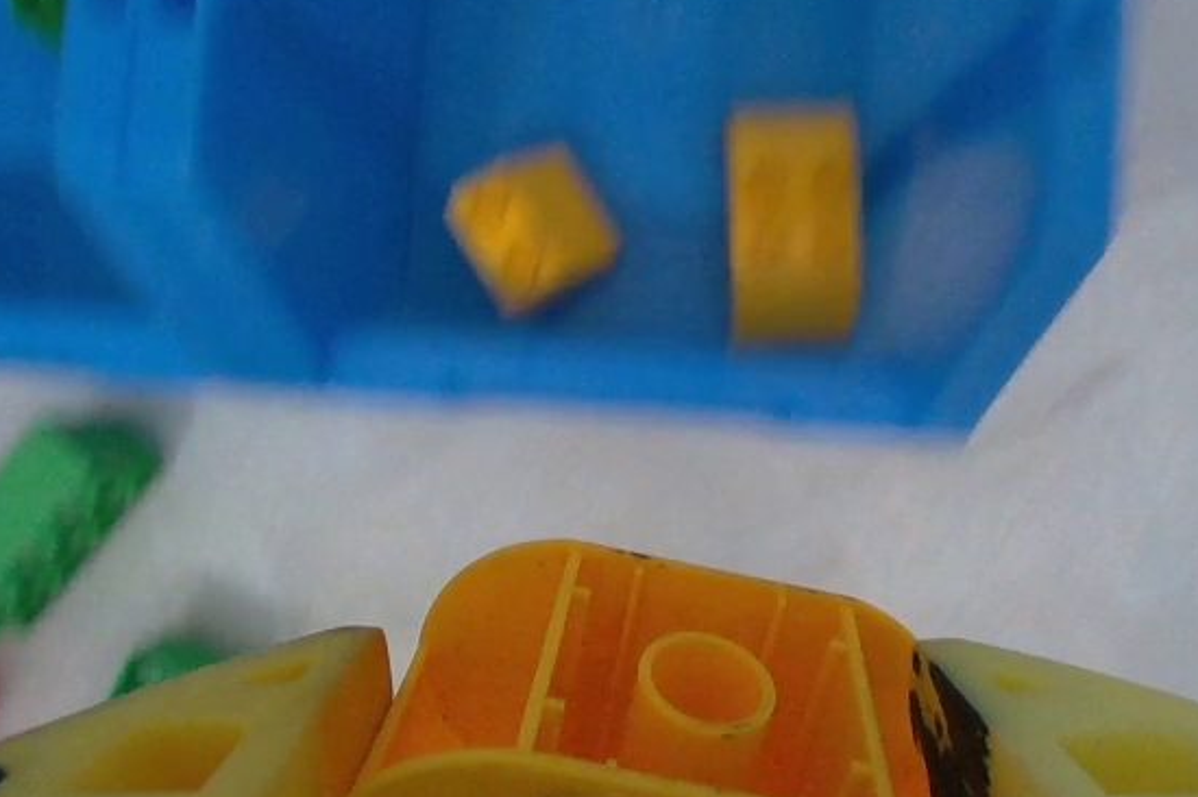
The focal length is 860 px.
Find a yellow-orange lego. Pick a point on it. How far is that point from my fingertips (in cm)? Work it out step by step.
Where the fingertips would meet: at (654, 676), depth ≈ 9.3 cm
Yellow-orange lego: at (528, 218), depth ≈ 21.1 cm
Ahead = object depth - fingertip depth = 21.1 - 9.3 = 11.8 cm
Right of the fingertips ≈ -2.9 cm
Down from the fingertips ≈ -6.8 cm
Total distance = sqrt(ahead^2 + right^2 + down^2) = sqrt(11.8^2 + (-2.9)^2 + (-6.8)^2) = 13.9 cm
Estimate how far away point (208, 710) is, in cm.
7.2
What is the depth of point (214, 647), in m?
0.237
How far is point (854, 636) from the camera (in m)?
0.089
